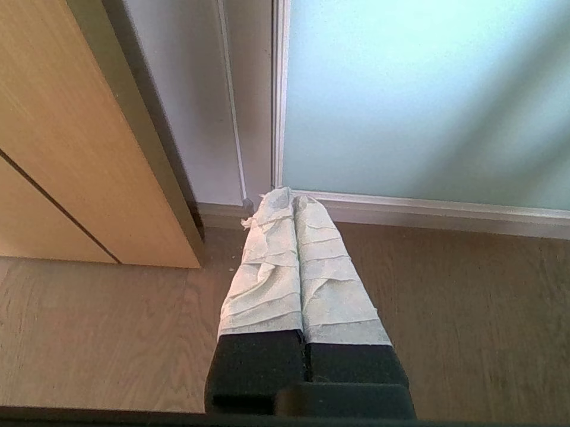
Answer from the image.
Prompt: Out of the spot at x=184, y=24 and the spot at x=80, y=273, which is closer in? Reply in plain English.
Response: Checking the spot at x=184, y=24 against the spot at x=80, y=273, the one with less depth is the spot at x=184, y=24.

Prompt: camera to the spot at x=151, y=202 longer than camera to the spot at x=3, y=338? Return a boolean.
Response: false

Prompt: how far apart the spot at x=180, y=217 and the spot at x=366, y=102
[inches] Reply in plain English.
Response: The Euclidean distance from the spot at x=180, y=217 to the spot at x=366, y=102 measures 11.0 inches.

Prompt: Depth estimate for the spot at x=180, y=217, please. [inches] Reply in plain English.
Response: Looking through the camera, the spot at x=180, y=217 is about 19.9 inches away.

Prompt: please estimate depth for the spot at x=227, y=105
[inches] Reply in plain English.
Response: From where the picture was taken, the spot at x=227, y=105 is about 18.3 inches away.

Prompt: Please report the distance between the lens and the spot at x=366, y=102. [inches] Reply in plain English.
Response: Looking through the camera, the spot at x=366, y=102 is about 19.3 inches away.

